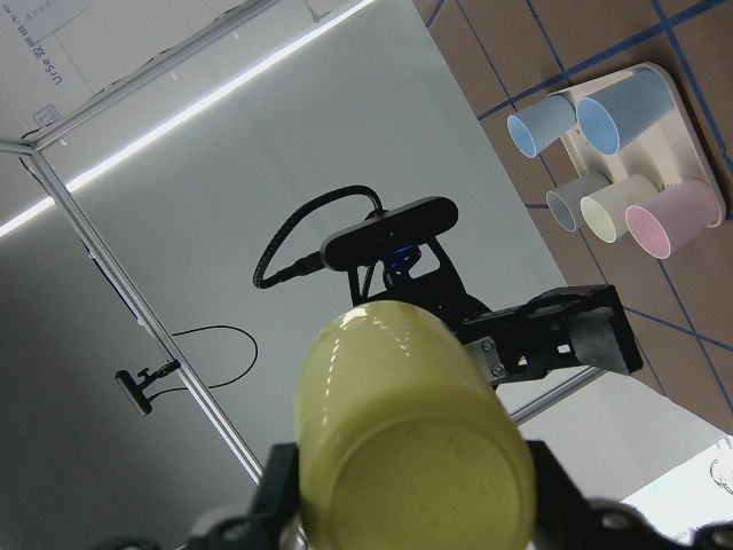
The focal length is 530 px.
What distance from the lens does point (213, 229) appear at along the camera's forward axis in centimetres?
238.5

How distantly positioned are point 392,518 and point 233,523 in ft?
0.125

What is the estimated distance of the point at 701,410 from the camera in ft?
3.375

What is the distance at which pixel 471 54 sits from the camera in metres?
1.078

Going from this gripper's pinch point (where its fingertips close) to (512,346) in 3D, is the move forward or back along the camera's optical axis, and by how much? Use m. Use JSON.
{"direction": "forward", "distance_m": 0.101}

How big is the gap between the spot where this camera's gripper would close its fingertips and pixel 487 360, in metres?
0.108

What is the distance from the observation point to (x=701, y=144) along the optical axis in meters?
0.611

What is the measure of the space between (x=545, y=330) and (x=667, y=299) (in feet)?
2.526

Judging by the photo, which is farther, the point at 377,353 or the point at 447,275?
the point at 447,275

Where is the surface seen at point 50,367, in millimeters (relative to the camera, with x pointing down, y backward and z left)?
(404, -2329, 1394)

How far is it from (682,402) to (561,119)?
66.9cm

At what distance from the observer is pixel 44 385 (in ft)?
7.681

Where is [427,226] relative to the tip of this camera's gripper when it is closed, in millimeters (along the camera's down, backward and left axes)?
(-88, -172, -25)

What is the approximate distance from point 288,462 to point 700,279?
2.646ft

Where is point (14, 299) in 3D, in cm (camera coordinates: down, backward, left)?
(10.5, -226.7, 151.5)

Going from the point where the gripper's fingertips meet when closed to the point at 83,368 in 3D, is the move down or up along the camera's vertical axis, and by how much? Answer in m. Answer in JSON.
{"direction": "down", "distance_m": 0.353}

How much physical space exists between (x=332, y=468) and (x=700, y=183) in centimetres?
67.2

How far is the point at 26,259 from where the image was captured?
2243 mm

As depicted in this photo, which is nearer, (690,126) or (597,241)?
(690,126)

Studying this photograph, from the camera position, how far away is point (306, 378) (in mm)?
174

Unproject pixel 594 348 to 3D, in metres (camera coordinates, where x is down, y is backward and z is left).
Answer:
(0.032, -0.232, -0.099)

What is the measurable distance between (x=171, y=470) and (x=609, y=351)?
2604 mm

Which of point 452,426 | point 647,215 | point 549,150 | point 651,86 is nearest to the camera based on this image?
point 452,426

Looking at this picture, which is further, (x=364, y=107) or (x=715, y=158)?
(x=364, y=107)

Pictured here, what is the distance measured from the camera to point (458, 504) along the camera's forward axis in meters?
0.124

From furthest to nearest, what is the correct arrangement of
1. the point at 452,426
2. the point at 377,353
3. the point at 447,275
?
the point at 447,275
the point at 377,353
the point at 452,426

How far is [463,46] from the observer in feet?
3.573
